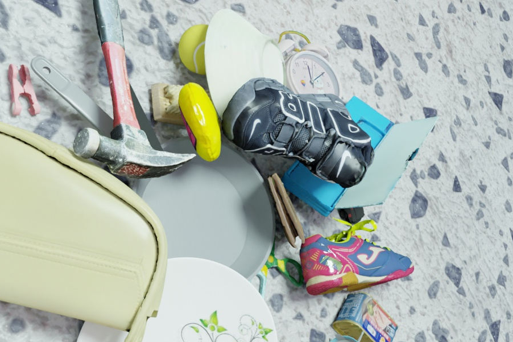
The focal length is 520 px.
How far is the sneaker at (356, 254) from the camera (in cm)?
78.4
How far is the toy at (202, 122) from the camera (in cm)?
61.7
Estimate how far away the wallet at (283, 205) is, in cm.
71.6
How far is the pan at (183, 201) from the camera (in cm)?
63.0
